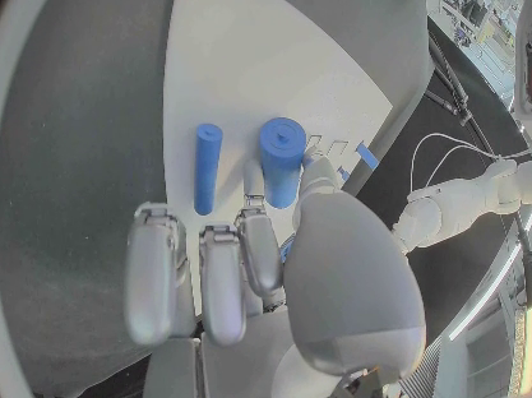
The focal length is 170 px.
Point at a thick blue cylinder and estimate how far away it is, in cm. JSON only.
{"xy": [280, 158], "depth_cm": 11.1}
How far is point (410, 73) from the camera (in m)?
0.26
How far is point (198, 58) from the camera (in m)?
0.06
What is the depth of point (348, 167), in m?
0.34
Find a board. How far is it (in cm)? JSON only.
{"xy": [245, 56], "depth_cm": 7.5}
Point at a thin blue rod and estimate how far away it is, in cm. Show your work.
Location: (207, 167)
Edge pixels: (206, 215), (209, 124)
Span in the image = √((209 - 206)² + (215 - 124)²) = 91 px
Actual span ≈ 4.9 cm
Distance = focal length × actual span / span in the image = 170 × 4.9 / 91 = 9.2 cm
